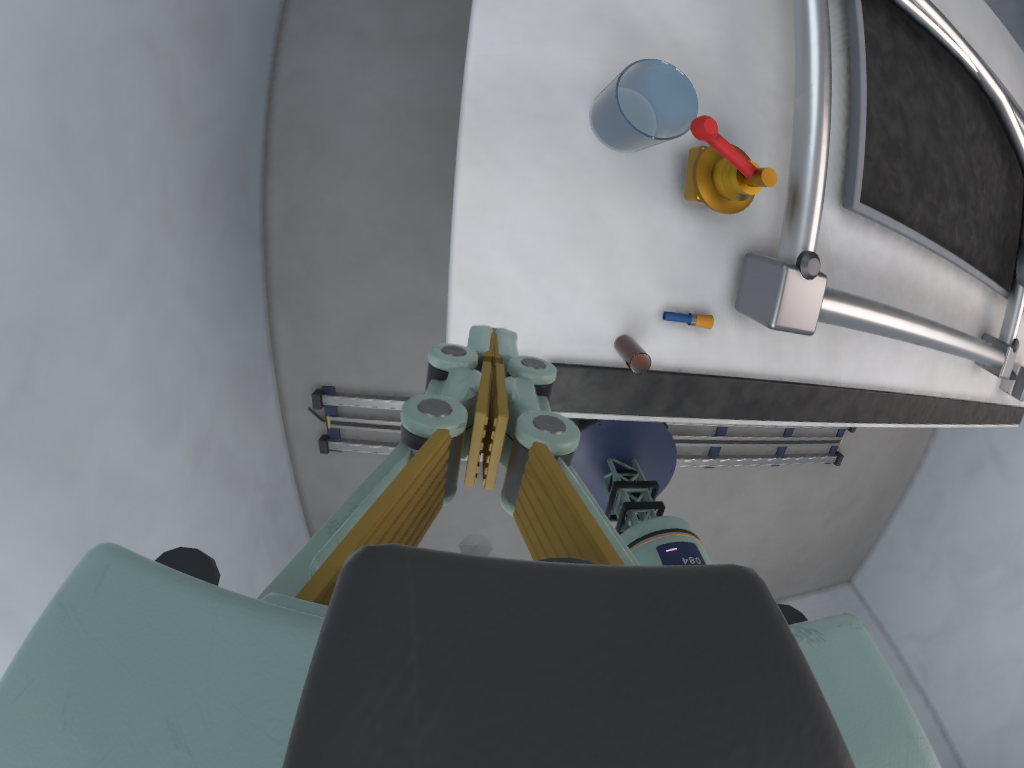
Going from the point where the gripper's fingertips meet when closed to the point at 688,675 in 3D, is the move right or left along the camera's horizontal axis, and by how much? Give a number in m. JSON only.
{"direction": "right", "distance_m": 0.021}

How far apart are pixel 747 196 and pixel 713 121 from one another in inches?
5.65

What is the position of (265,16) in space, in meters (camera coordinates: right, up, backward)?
(-0.900, 1.342, -0.915)

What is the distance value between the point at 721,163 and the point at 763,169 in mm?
80

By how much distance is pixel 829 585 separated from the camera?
2564 millimetres

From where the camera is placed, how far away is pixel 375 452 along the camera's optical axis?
5.739ft

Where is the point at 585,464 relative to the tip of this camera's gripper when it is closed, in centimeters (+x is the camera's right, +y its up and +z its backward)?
(28.9, -31.0, -134.0)

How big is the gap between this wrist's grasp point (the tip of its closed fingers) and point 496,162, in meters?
0.487

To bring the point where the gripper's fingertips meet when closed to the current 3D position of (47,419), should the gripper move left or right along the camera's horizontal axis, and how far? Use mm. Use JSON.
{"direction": "left", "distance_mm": 946}

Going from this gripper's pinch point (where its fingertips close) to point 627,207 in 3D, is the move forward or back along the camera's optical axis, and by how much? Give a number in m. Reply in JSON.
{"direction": "forward", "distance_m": 0.396}

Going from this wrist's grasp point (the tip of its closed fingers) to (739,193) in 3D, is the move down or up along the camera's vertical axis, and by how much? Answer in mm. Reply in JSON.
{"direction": "up", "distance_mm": 258}

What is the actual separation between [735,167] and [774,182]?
6.2cm

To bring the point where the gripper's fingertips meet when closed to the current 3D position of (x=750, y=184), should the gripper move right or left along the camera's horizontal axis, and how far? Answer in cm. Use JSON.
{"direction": "right", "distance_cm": 32.6}

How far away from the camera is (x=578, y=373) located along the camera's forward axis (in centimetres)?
69.7

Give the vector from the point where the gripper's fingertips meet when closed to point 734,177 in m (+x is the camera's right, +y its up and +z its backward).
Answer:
(0.308, 0.269, -0.253)

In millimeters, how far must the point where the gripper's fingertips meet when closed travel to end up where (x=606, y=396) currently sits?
542

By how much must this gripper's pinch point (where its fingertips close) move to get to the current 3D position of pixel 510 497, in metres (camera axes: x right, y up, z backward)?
(0.011, -0.044, 0.068)

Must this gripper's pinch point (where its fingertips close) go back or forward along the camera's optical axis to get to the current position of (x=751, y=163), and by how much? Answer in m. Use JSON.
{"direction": "forward", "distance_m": 0.221}

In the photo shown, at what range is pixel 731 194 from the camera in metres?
0.488

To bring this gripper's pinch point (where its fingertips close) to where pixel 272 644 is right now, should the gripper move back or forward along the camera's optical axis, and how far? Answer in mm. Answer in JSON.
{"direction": "back", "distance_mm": 173}
